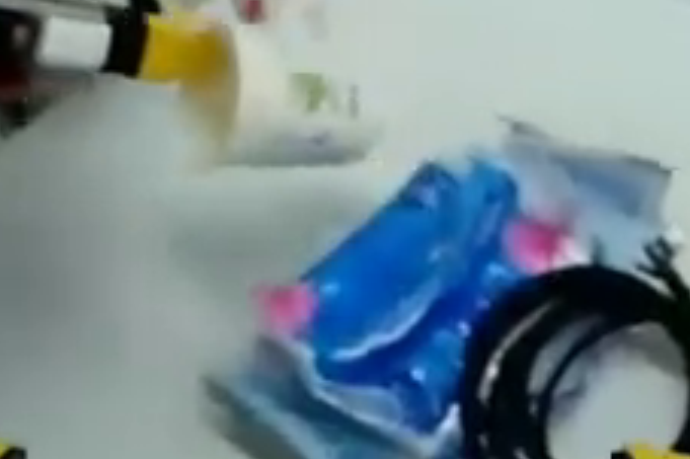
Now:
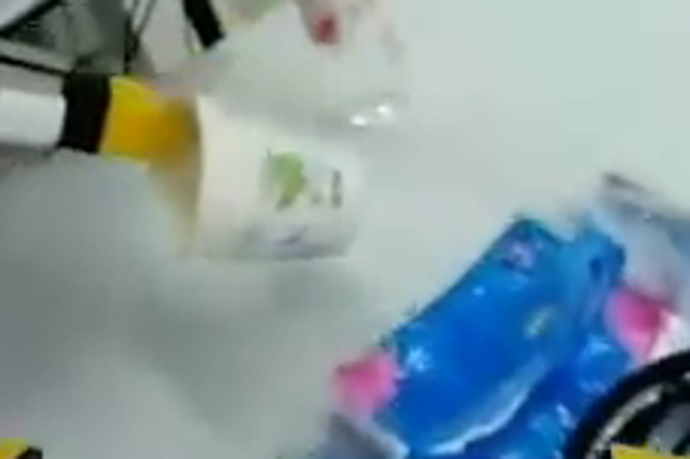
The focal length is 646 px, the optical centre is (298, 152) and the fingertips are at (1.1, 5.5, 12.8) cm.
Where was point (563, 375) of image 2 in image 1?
[463, 294]
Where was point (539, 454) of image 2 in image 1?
[442, 364]
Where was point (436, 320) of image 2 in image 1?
[349, 253]
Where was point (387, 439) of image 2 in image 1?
[299, 347]
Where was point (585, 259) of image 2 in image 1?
[480, 194]
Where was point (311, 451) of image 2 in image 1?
[239, 368]
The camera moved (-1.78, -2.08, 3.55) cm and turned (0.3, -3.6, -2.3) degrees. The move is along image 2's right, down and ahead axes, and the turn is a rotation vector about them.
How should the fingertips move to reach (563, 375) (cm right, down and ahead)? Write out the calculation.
Match in image 1: (463, 294)
Lens distortion: too large to triangulate
Depth ≈ 21.2 cm
Right of the camera ≈ 9.7 cm
Down from the camera ≈ 8.2 cm
From the fingertips = (right, down, depth) - fingertips = (9.7, 8.2, 21.2) - (1.1, 5.5, 12.8) = (8.6, 2.7, 8.4) cm
Between the fingers? no
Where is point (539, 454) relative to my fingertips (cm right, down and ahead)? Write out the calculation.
Match in image 1: (442, 364)
Lens distortion: too large to triangulate
Depth ≈ 19.5 cm
Right of the camera ≈ 8.3 cm
Down from the camera ≈ 10.5 cm
From the fingertips = (right, down, depth) - fingertips = (8.3, 10.5, 19.5) - (1.1, 5.5, 12.8) = (7.2, 5.0, 6.7) cm
Between the fingers? no
